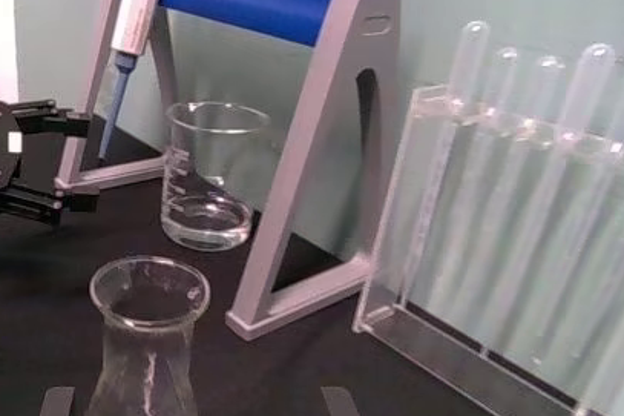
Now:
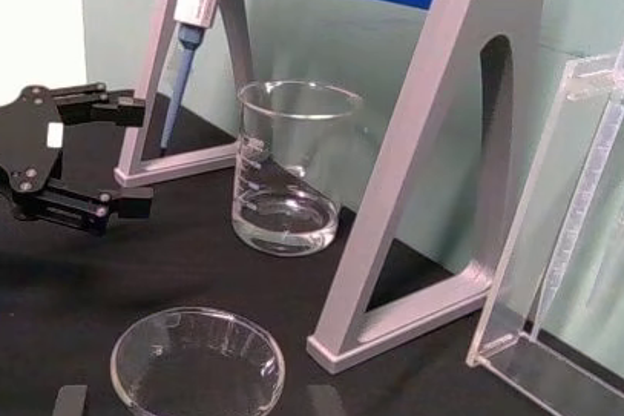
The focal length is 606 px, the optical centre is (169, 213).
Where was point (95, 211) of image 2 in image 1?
[52, 204]
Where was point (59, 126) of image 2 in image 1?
[18, 135]
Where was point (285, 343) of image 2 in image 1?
[208, 319]
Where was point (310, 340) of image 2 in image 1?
[228, 314]
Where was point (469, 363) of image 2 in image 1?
[355, 329]
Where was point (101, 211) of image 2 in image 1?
[57, 204]
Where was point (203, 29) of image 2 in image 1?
[135, 57]
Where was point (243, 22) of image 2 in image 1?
[169, 51]
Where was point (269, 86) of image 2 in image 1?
[192, 106]
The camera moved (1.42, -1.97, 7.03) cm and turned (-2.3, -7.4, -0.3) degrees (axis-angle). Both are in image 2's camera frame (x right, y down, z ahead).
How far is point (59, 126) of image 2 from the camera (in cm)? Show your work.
Match in image 1: (18, 135)
Lens distortion: small
Without the rotation = (18, 135) rotated by (2.3, 7.4, 0.3) degrees = (99, 112)
Shift in x = 99 − 59 = 40 px
Pixels from centre = 99 − 169 = -70 px
Depth = (focal length × move right − pixels from centre × move ahead) ÷ shift = (606 × 1.42 − (-70) × 7.03) ÷ 40 = (860.52 − (-492.1)) ÷ 40 = 1352.62 ÷ 40 = 33.8 cm
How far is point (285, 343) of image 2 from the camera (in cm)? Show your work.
Match in image 1: (208, 319)
Lens distortion: small
Without the rotation = (208, 319) rotated by (2.3, 7.4, 0.3) degrees = (287, 296)
Shift in y = 296 − 343 = -47 px
Pixels from centre = 296 − 213 = 83 px
Depth = (focal length × move down − pixels from centre × move ahead) ÷ shift = (606 × (-1.97) − 83 × 7.03) ÷ (-47) = (-1193.82 − 583.49) ÷ (-47) = -1777.31 ÷ (-47) = 37.8 cm
